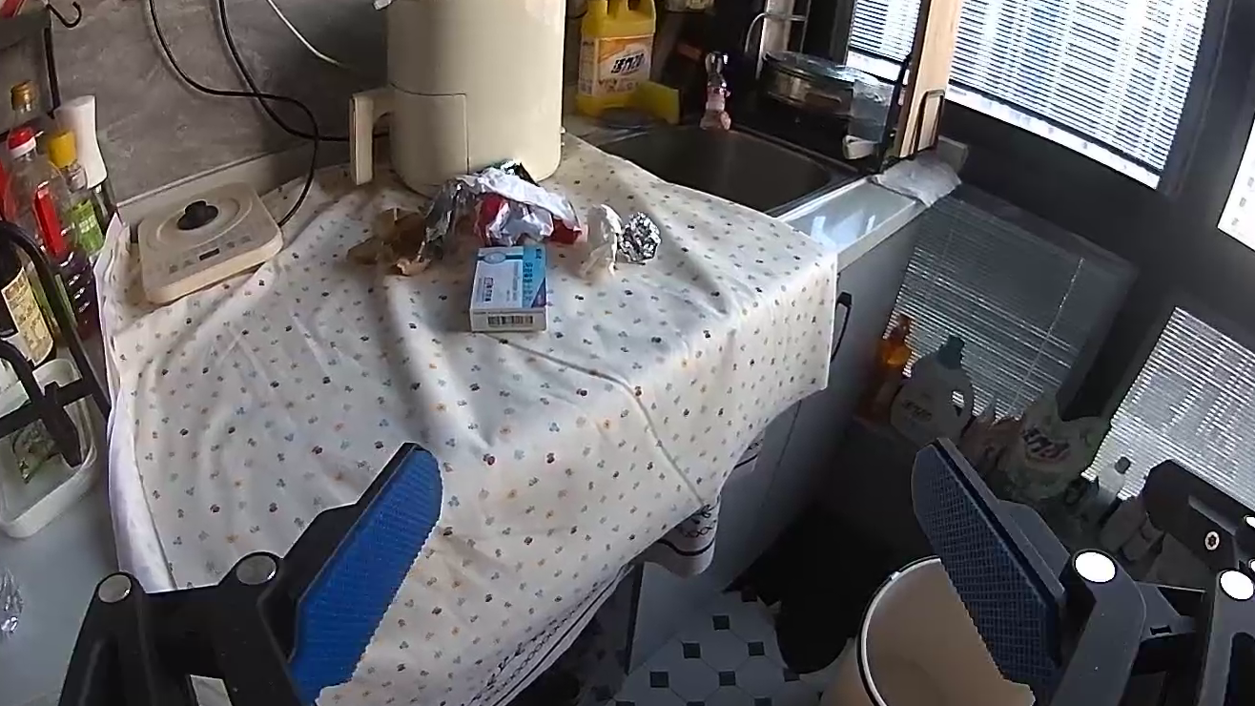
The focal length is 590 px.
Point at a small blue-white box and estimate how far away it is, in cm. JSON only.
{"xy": [509, 289], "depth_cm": 48.7}
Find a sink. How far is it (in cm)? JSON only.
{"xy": [722, 158], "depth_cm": 102.2}
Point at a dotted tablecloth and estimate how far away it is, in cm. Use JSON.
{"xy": [483, 416], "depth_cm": 38.9}
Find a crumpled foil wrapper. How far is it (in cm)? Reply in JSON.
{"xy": [498, 216], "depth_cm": 51.2}
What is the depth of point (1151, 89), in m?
0.733
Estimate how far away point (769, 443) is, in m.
0.834
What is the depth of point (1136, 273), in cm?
82.9
